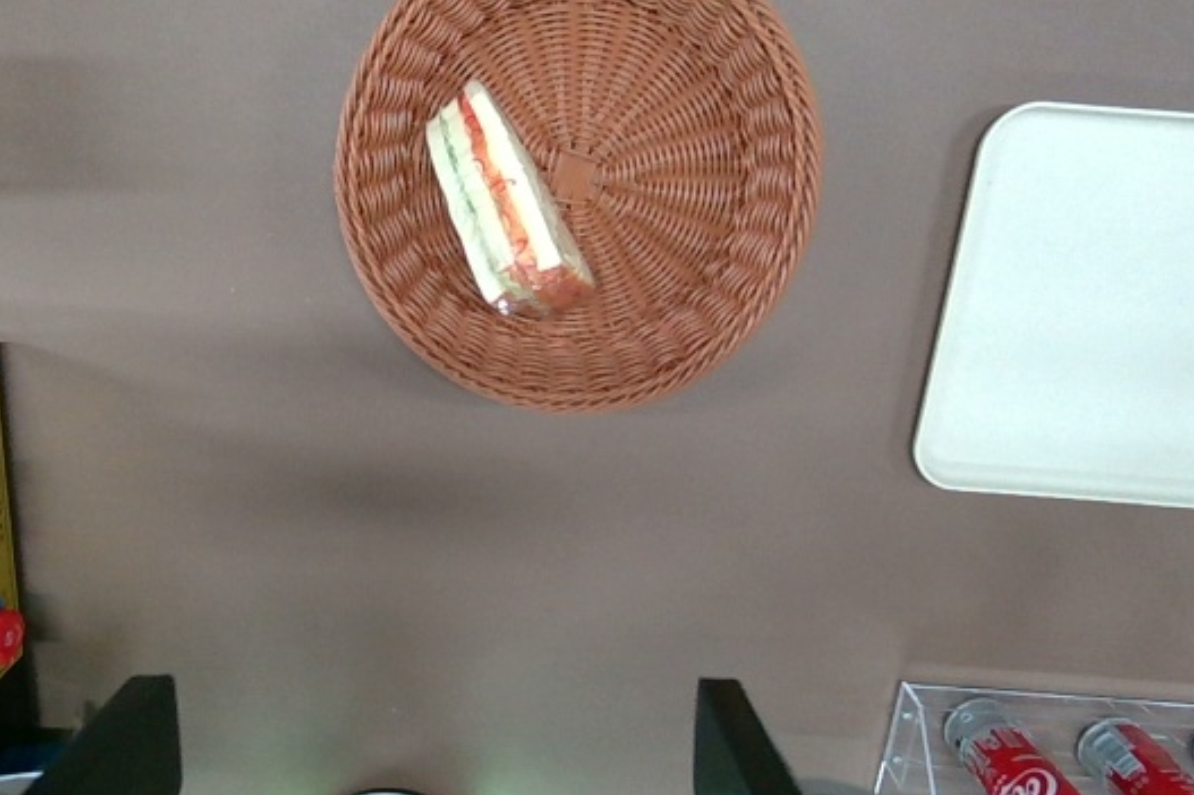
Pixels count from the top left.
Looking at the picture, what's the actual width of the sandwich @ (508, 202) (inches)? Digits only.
2.3

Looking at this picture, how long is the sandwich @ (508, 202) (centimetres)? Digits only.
14.2

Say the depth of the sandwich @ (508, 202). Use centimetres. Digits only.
49.3

